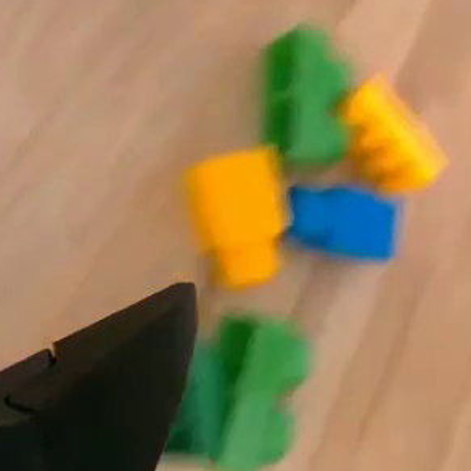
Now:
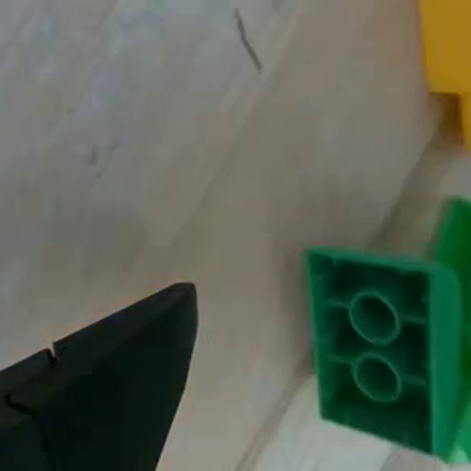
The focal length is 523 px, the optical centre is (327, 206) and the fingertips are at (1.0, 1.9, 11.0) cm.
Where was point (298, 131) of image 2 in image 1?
[116, 280]
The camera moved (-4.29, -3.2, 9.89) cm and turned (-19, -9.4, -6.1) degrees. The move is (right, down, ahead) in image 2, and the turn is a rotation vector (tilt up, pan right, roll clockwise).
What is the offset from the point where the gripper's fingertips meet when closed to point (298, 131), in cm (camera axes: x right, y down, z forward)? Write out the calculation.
Same point in image 1: (116, 280)
Lens distortion: small
Without the rotation = (116, 280) rotated by (19, 9.4, 6.1) degrees = (211, 88)
Parallax in x = 211 - 298 = -87 px
Pixels from centre = 211 - 327 = -116 px
Depth = (focal length × move right - pixels from centre × move ahead) / parallax = (523 × (-4.29) - (-116) × 9.89) / (-87) = (-2243.67 - (-1147.24)) / (-87) = -1096.43 / (-87) = 12.6 cm
Right of the camera = (x - centre x) × depth / focal length = (298 - 327) × 12.6 / 523 = -0.7 cm
Down from the camera = (y - centre y) × depth / focal length = (131 - 206) × 12.6 / 523 = -1.8 cm
Offset = (right, down, depth) - fingertips = (-0.7, -1.8, 12.6) - (1.0, 1.9, 11.0) = (-1.7, -3.7, 1.6) cm
Between the fingers? no
